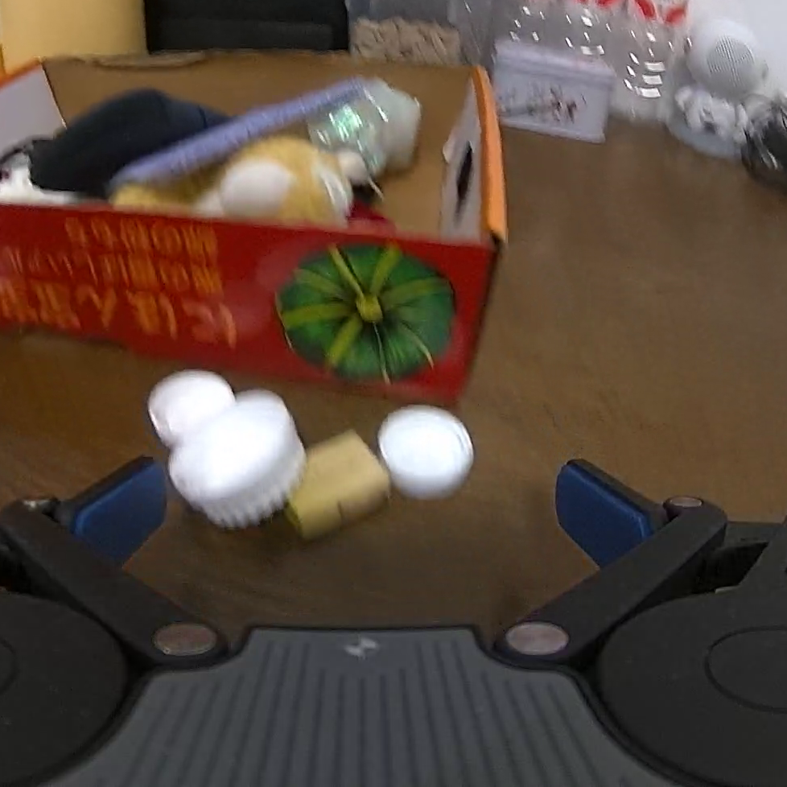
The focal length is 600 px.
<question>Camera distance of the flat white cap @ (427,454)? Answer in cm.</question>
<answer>About 18.5 cm</answer>
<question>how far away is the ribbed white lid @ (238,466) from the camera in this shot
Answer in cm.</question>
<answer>About 16.0 cm</answer>
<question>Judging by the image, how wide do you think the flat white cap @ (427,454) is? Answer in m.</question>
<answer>About 0.031 m</answer>
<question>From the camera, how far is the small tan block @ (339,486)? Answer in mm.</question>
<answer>About 173 mm</answer>
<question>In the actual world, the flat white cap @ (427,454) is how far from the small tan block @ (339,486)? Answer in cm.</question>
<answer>About 3.1 cm</answer>
